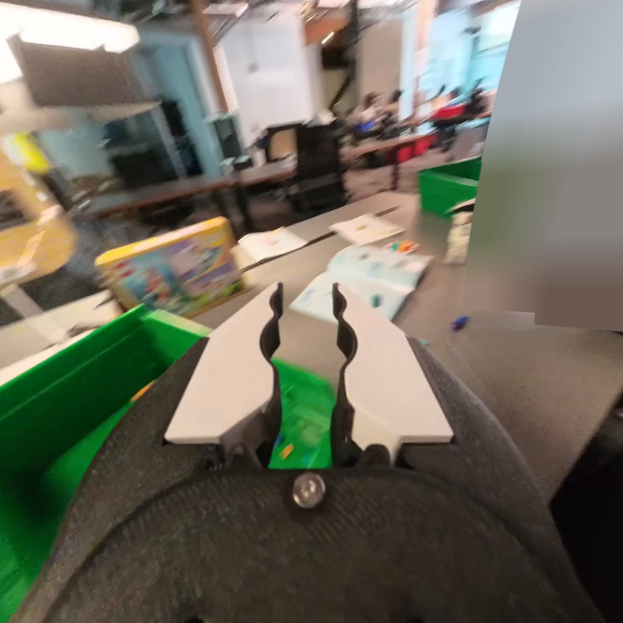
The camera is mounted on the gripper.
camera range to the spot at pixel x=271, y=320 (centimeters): 10.2
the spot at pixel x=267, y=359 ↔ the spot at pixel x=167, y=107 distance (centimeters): 675.1
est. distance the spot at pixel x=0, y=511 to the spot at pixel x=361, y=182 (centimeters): 503.4
